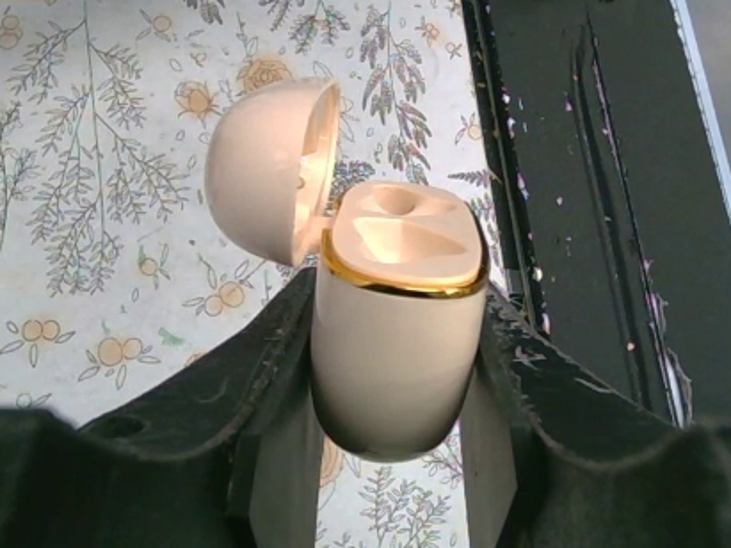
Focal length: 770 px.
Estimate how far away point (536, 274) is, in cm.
40.3
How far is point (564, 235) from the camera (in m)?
0.411
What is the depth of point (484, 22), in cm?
44.6
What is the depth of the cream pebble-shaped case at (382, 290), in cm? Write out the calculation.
True size ≈ 5.1 cm
Endpoints: (274, 85), (452, 423)
Size in pixels = √((452 − 274)² + (423 − 85)²) = 382 px
Depth = focal length × true size ÷ size in pixels = 770 × 5.1 ÷ 382 = 10.3 cm
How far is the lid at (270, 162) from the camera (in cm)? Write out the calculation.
True size ≈ 2.2 cm
Endpoints: (257, 254), (282, 82)
Size in pixels = √((282 − 257)² + (254 − 82)²) = 174 px
Depth = focal length × true size ÷ size in pixels = 770 × 2.2 ÷ 174 = 9.7 cm
